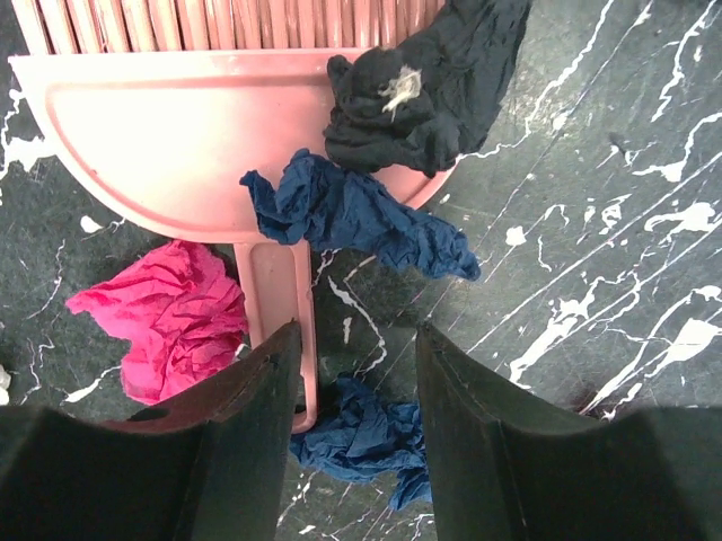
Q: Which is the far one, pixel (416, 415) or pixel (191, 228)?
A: Pixel (416, 415).
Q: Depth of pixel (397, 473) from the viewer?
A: Approximately 6.9 inches.
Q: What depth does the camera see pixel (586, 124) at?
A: Approximately 4.9 inches.
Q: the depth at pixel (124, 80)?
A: Approximately 4.5 inches.
